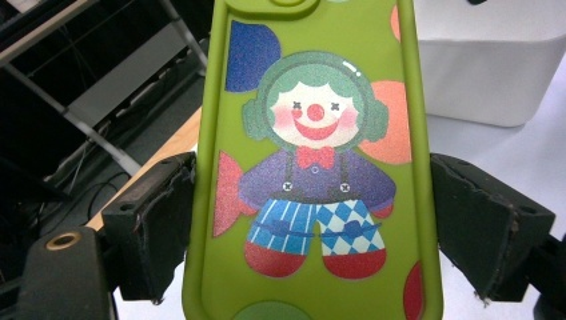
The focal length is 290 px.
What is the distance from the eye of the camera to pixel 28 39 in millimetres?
995

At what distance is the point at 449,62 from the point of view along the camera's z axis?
0.786 feet

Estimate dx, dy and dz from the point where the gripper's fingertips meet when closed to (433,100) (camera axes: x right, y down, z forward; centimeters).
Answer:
(13.7, -6.6, 16.9)

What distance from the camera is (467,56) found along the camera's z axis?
0.226 meters

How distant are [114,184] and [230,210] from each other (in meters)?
1.745

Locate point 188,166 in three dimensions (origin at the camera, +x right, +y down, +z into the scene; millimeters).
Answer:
(-28, 2, 85)

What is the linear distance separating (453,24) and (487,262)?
23.4 centimetres

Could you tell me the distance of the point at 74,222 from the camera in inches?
58.91

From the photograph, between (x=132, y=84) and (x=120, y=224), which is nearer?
(x=120, y=224)

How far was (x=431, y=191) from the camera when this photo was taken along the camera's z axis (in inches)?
3.30

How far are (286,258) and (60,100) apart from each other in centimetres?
181.6

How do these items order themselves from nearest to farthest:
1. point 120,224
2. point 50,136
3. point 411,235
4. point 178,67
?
point 120,224 < point 411,235 < point 50,136 < point 178,67

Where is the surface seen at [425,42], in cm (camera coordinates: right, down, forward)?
(11.7, -9.8, 23.7)

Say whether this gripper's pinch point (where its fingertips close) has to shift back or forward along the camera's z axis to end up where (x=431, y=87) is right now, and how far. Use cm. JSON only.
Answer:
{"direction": "forward", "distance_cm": 15.6}

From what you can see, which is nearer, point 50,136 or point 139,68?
point 139,68

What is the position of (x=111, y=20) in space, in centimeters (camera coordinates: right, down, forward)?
(-99.9, -81.6, 167.3)

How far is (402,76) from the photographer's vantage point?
0.306 ft

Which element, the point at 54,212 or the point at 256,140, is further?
the point at 54,212

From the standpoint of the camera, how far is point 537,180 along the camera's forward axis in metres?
0.229

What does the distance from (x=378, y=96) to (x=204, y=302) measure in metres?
0.079

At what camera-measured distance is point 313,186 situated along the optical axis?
0.085m

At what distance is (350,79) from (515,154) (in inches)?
9.31

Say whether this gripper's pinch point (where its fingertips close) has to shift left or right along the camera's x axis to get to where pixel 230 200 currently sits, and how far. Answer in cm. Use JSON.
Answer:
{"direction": "left", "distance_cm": 2.5}

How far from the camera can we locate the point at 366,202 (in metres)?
0.083

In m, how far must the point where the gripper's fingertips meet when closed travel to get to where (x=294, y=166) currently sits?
0.029

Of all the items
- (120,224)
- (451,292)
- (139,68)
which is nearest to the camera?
(120,224)
